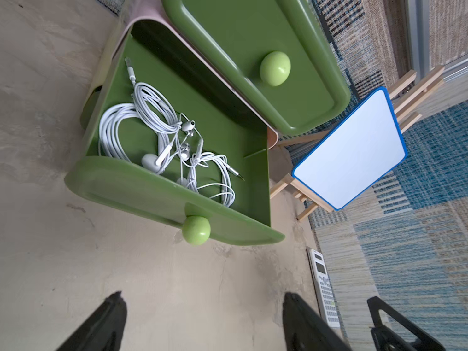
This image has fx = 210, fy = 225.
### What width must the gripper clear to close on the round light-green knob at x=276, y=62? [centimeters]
2.3 centimetres

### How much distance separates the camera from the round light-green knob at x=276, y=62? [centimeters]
15.9 centimetres

